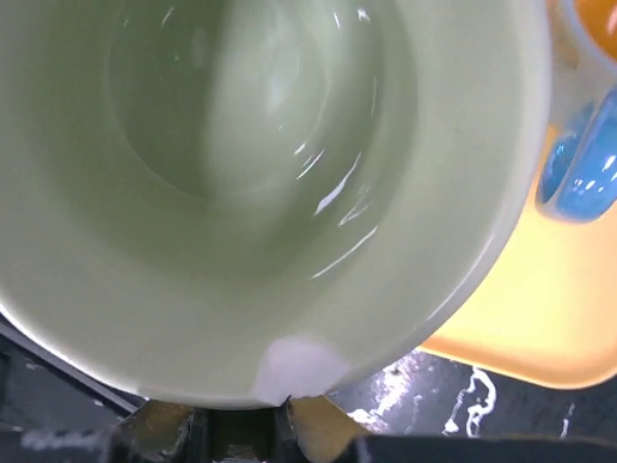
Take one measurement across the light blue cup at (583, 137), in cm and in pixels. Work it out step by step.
Actual size ≈ 6.4 cm
Edge pixels: (578, 222), (590, 38)
Size in pixels = √((590 − 578)² + (222 − 38)²) = 184 px
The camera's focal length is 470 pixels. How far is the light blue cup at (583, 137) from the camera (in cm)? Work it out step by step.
Depth = focal length × actual size ÷ size in pixels = 470 × 6.4 ÷ 184 = 16.3 cm
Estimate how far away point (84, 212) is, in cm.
10.8
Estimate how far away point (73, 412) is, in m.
0.416
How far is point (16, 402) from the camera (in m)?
0.443
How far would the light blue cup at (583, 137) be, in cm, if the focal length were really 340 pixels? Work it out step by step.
Depth = focal length × actual size ÷ size in pixels = 340 × 6.4 ÷ 184 = 11.8 cm
